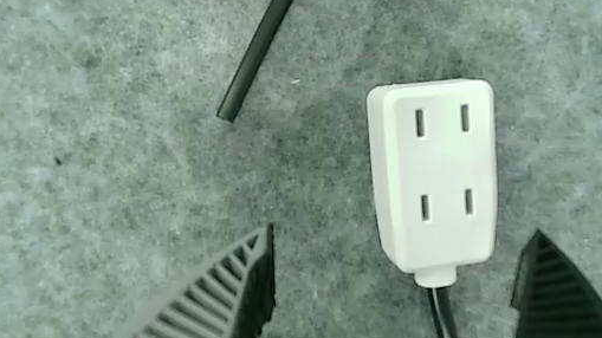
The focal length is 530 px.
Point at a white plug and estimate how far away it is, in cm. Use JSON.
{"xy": [429, 129], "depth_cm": 13.3}
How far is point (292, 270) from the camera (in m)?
0.15
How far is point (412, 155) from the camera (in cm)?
13.3
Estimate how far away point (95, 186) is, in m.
0.14
